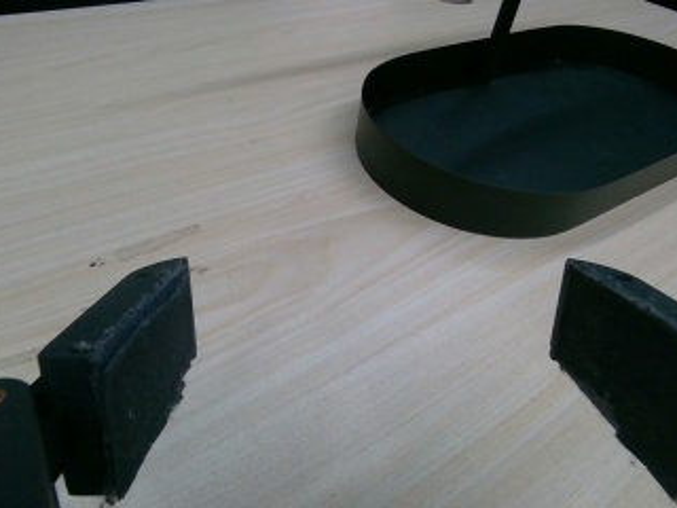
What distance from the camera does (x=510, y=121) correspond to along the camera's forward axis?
0.320m

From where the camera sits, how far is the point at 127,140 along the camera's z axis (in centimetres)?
27.2

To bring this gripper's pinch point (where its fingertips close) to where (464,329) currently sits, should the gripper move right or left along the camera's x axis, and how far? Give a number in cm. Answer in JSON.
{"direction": "right", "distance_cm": 4.6}

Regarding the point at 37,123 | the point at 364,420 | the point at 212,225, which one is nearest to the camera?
the point at 364,420

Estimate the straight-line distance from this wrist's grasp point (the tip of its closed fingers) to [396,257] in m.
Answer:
0.115

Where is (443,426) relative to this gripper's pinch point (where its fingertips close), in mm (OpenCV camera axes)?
(30, 56, 56)

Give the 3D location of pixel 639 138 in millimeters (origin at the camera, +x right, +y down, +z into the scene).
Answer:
(211, -81, 322)

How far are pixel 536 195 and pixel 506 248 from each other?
31mm

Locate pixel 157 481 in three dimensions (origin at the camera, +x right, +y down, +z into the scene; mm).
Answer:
(-59, 74, 148)

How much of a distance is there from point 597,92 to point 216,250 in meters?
0.329

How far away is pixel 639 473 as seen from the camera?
0.163 m

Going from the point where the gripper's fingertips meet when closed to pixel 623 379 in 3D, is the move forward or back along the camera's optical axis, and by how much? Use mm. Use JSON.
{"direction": "back", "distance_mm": 34}

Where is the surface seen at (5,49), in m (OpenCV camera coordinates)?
(-0.247, -0.151, 0.336)

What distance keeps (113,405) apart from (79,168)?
228 millimetres

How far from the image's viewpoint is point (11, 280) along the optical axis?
0.196 metres

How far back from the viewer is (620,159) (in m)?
0.300

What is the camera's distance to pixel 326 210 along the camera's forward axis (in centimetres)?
24.6

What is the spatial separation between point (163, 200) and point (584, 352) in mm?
210

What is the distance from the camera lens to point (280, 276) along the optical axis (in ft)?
0.694

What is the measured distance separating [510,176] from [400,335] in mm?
136

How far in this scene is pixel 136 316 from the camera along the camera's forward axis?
0.071 m

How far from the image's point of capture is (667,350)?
0.071 meters

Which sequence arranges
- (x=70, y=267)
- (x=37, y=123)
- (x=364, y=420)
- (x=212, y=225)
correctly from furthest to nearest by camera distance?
(x=37, y=123)
(x=212, y=225)
(x=70, y=267)
(x=364, y=420)

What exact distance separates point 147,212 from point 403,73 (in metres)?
0.192

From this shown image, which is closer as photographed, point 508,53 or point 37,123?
point 37,123

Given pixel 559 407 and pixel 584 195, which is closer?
pixel 559 407

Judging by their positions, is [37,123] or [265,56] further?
[265,56]
